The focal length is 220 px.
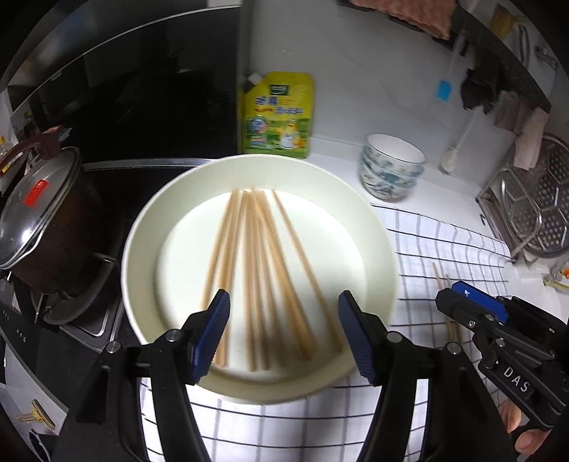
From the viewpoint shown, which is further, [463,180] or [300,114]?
[463,180]

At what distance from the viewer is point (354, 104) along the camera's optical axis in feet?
1.14

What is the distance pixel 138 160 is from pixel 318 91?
1.301 ft

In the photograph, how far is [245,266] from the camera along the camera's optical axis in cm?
24.9

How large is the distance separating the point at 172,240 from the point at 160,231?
22mm

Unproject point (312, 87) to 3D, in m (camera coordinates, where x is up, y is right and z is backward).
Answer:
(0.277, 0.052, -0.330)

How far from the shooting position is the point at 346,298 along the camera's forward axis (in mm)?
106

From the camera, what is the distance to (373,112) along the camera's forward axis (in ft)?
1.16

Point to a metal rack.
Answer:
(537, 206)

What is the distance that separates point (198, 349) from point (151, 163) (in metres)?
0.44

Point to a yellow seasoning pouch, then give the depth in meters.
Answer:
(277, 113), 0.358 meters

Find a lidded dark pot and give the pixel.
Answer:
(38, 213)

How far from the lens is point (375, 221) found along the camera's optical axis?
0.805 ft

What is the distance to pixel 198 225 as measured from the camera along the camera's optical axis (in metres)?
0.28

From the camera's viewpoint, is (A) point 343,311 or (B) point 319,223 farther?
(B) point 319,223

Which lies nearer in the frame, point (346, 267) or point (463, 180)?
point (346, 267)

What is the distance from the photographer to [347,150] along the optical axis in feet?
1.39

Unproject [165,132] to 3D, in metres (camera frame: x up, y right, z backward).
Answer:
(0.198, -0.222, -0.329)

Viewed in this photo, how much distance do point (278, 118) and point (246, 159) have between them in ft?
0.48

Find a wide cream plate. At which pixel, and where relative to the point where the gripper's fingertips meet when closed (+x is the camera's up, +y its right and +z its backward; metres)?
[369,228], offset (0.047, 0.106, -0.125)

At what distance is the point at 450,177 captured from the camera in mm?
429
